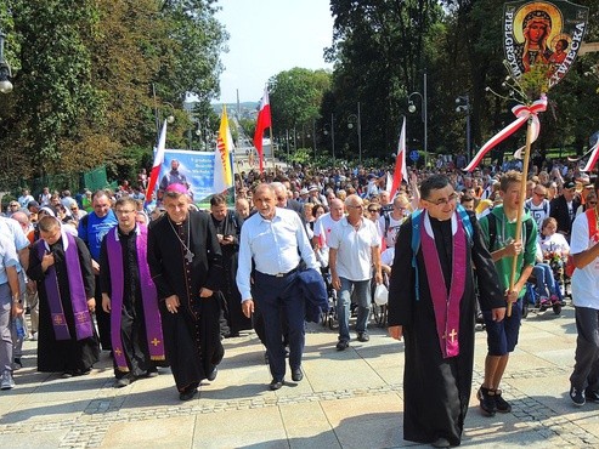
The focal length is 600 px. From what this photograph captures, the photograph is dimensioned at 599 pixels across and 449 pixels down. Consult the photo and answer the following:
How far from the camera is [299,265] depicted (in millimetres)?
5957

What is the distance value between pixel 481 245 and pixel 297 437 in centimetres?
205

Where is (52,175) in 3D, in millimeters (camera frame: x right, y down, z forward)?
(-12104, -2414, 29230)

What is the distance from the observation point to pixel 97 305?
7.02 metres

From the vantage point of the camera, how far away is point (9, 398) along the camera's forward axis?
241 inches

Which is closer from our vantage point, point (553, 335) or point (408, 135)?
point (553, 335)

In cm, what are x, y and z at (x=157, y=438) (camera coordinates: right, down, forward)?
(-115, 174, 484)

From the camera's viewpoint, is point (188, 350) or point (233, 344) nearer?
point (188, 350)

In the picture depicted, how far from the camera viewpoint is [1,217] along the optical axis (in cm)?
679

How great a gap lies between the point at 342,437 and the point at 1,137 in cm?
2751

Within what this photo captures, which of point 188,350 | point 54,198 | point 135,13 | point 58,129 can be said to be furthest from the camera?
point 135,13

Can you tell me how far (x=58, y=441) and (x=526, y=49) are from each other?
202 inches

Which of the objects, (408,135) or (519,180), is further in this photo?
(408,135)

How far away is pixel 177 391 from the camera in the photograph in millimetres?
5936

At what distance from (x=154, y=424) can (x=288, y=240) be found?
6.71ft

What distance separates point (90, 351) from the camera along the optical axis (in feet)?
22.5

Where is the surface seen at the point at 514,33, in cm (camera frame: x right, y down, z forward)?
(186, -166, 520)

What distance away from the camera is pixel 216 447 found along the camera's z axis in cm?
458

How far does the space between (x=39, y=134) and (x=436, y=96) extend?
3534 cm

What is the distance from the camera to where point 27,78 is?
24.6 m

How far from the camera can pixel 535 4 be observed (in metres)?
5.22

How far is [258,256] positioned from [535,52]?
10.1 ft

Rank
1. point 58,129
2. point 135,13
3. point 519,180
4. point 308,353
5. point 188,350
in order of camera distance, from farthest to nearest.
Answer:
point 135,13 → point 58,129 → point 308,353 → point 188,350 → point 519,180
